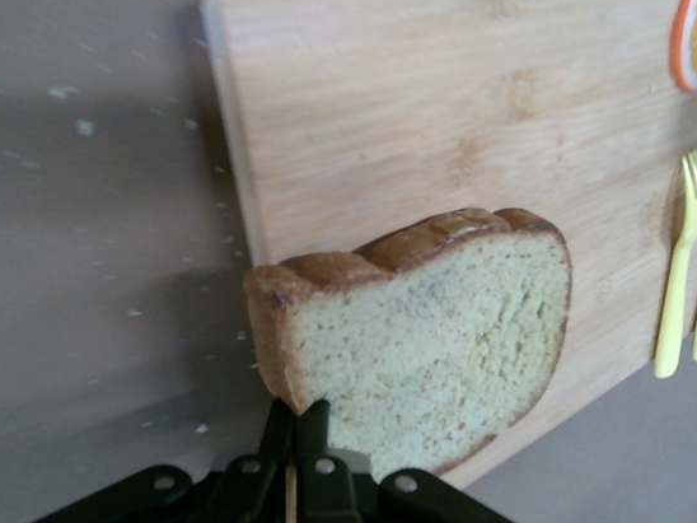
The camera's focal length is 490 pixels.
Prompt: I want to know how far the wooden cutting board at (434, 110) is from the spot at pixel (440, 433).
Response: 4.7 in

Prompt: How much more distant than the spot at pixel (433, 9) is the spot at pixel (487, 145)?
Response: 1.2 in

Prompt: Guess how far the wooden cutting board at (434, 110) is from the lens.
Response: 6.6 in

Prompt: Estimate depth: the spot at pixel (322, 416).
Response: 5.8 in

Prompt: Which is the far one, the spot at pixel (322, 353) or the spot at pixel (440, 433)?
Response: the spot at pixel (440, 433)

